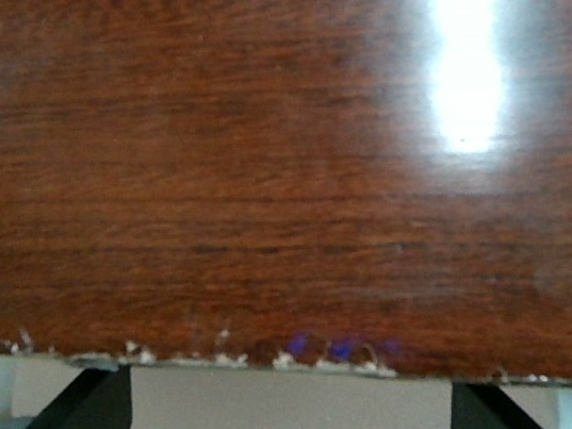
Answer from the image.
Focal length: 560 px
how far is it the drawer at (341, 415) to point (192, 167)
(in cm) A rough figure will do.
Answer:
Roughly 22 centimeters
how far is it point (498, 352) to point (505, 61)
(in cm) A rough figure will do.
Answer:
Roughly 5 centimeters
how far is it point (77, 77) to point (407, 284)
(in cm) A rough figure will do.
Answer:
Roughly 8 centimeters
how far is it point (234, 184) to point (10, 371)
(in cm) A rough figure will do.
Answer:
Roughly 11 centimeters
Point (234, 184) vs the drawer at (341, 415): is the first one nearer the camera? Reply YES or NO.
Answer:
YES
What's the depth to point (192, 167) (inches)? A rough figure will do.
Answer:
Roughly 4 inches
